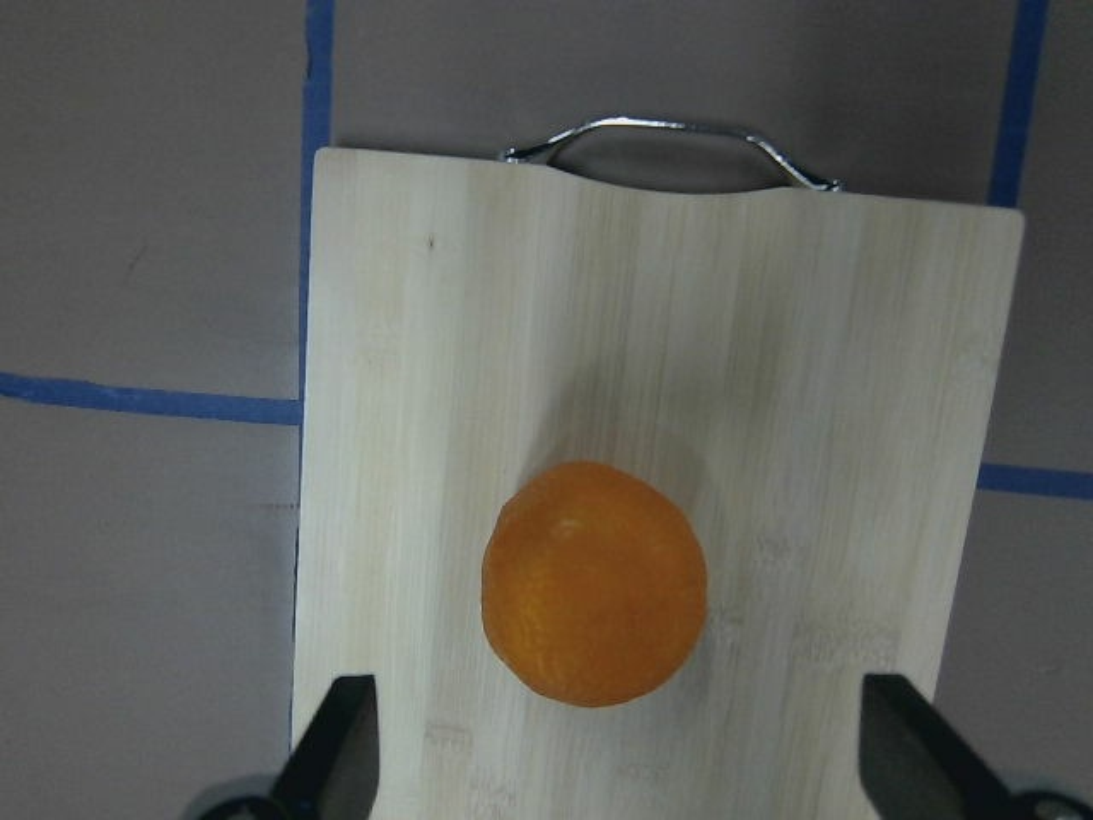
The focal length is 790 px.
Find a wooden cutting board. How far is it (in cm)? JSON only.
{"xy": [779, 354], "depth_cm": 27.6}
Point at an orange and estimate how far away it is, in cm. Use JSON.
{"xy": [593, 564], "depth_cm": 22.5}
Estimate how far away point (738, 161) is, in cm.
27.6
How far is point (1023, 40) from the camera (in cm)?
26.3
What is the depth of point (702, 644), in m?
0.296
